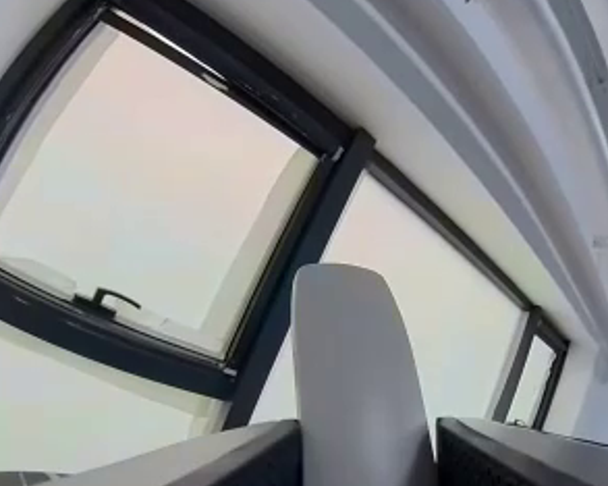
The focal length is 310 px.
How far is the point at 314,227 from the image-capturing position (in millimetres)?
939

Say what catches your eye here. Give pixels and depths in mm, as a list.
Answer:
- handset (360, 445): 86 mm

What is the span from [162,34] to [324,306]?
3.158 ft

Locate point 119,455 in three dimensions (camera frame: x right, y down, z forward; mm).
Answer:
(-571, 602, 770)

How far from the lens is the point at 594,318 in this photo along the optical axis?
64.45 inches

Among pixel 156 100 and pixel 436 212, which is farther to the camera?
pixel 436 212

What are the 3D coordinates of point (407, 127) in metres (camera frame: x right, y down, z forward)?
(0.299, -0.352, 0.879)

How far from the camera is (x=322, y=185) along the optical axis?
986 millimetres

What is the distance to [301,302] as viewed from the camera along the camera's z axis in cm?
11.9

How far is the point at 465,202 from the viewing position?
3.531 feet

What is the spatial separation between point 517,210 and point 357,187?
0.639 metres

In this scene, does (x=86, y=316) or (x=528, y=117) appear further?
(x=528, y=117)

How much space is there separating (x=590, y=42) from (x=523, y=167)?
572 mm

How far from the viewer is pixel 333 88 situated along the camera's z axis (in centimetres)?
89.5

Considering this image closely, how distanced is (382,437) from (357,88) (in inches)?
35.70

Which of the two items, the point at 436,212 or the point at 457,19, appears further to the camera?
the point at 436,212

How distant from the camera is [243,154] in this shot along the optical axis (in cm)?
94.9

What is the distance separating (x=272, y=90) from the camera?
903 mm
